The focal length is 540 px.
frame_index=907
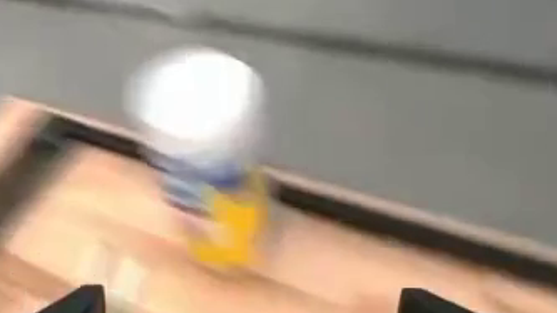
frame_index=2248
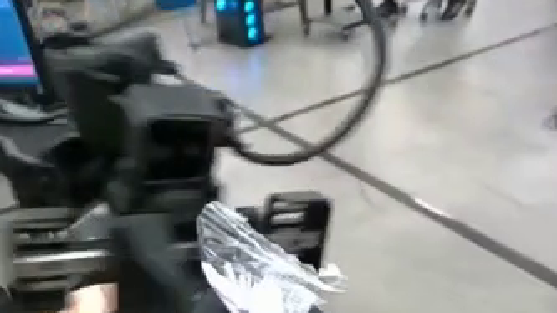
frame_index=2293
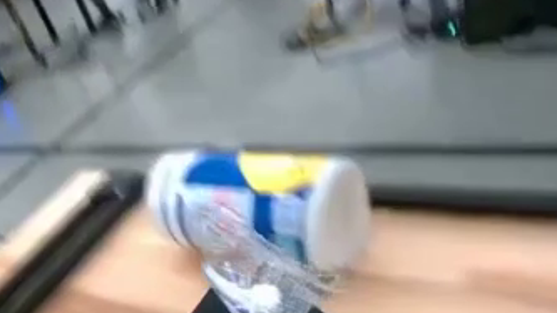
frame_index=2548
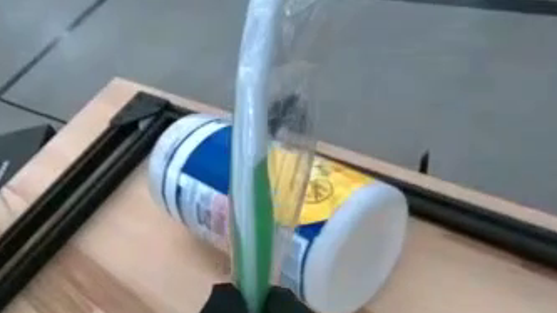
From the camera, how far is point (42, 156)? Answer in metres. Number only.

0.71

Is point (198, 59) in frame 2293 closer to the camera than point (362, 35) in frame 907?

No.

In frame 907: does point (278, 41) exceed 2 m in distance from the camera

Yes.

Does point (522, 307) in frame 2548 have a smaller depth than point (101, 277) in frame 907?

Yes.

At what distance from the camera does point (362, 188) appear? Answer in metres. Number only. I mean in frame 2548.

0.39

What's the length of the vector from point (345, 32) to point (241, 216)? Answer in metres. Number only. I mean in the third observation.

3.27

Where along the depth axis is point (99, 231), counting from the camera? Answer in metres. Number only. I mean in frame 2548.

0.58

